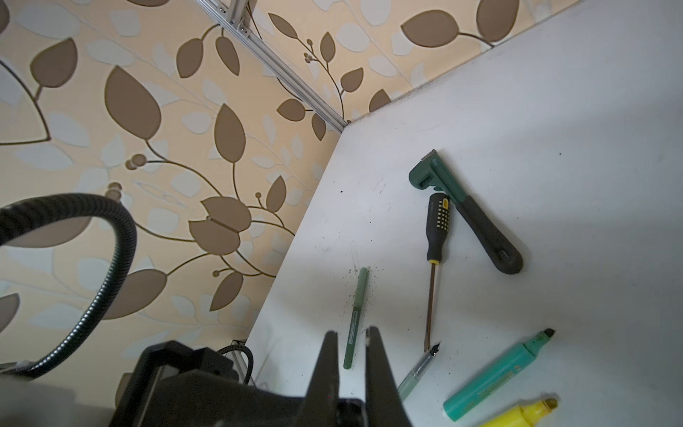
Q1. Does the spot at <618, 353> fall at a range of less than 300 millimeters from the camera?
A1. yes

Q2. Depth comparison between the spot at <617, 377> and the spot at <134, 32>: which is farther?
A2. the spot at <134, 32>

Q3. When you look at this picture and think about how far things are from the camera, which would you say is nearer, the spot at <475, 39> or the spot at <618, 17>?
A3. the spot at <618, 17>

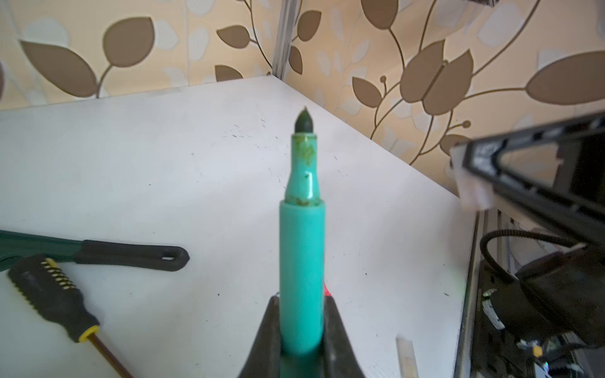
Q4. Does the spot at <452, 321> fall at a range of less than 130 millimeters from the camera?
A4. no

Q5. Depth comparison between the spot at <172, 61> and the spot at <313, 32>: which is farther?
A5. the spot at <313, 32>

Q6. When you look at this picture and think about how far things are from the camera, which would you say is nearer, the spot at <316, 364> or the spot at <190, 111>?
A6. the spot at <316, 364>

